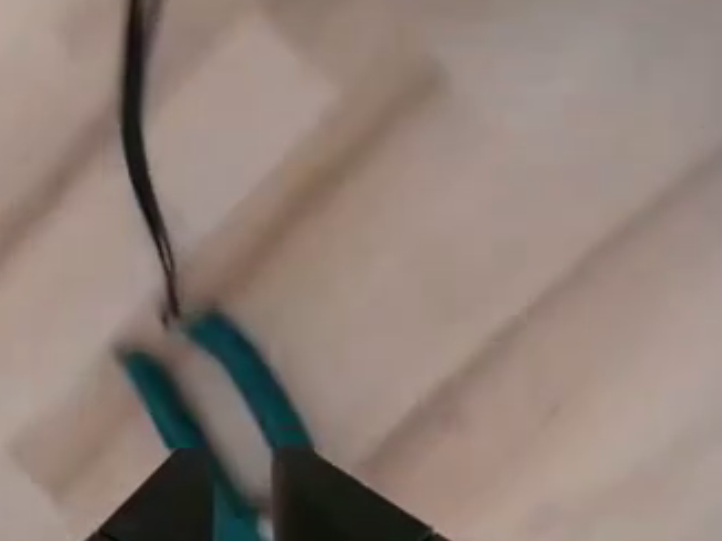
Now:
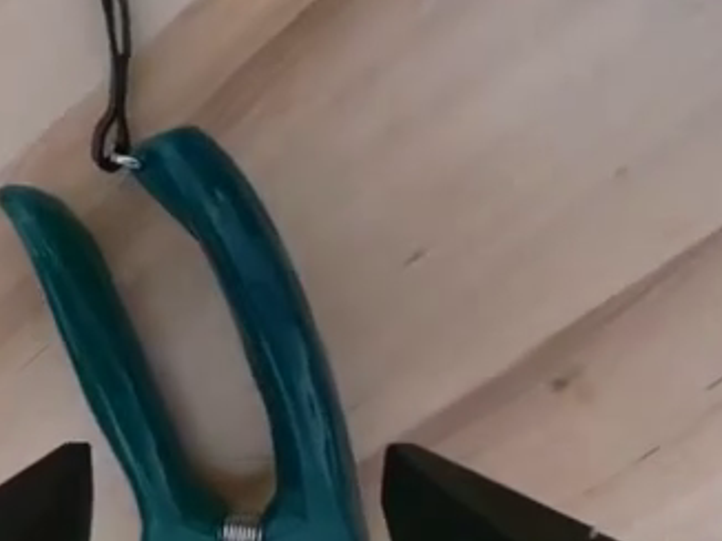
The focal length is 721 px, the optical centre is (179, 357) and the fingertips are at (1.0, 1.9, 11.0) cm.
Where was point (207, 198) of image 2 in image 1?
[227, 347]
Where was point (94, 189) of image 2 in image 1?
[162, 342]
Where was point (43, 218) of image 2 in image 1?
[136, 360]
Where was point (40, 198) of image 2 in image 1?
[133, 350]
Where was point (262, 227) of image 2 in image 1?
[258, 356]
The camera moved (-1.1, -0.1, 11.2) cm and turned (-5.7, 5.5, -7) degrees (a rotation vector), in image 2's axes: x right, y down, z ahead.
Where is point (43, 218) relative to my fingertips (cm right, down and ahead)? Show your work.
In image 1: (136, 360)
Lens distortion: small
Without the rotation = (136, 360) rotated by (5.7, -5.5, 7) degrees = (70, 278)
Parallax in y = 278 - 218 = 60 px
Pixels from centre = 278 - 357 = -79 px
Depth = (focal length * move down - pixels from centre * move ahead) / parallax = (721 * (-0.1) - (-79) * 11.2) / 60 = (-72.1 - (-884.8)) / 60 = 812.7 / 60 = 13.5 cm
Right of the camera = (x - centre x) * depth / focal length = (43 - 179) * 13.5 / 721 = -2.5 cm
Down from the camera = (y - centre y) * depth / focal length = (218 - 357) * 13.5 / 721 = -2.6 cm
From the fingertips = (right, down, depth) - fingertips = (-2.5, -2.6, 13.5) - (1.0, 1.9, 11.0) = (-3.5, -4.5, 2.5) cm
If I closed now, would that point be between the fingertips? no
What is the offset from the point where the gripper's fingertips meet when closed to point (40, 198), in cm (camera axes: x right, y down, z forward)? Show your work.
In image 1: (133, 350)
Lens distortion: small
Without the rotation = (133, 350) rotated by (5.7, -5.5, 7) degrees = (68, 268)
Parallax in y = 268 - 198 = 70 px
Pixels from centre = 268 - 357 = -89 px
Depth = (focal length * move down - pixels from centre * move ahead) / parallax = (721 * (-0.1) - (-89) * 11.2) / 70 = (-72.1 - (-996.8)) / 70 = 924.7 / 70 = 13.2 cm
Right of the camera = (x - centre x) * depth / focal length = (40 - 179) * 13.2 / 721 = -2.5 cm
Down from the camera = (y - centre y) * depth / focal length = (198 - 357) * 13.2 / 721 = -2.9 cm
From the fingertips = (right, down, depth) - fingertips = (-2.5, -2.9, 13.2) - (1.0, 1.9, 11.0) = (-3.5, -4.8, 2.2) cm
If I closed now, would that point be between the fingertips? no
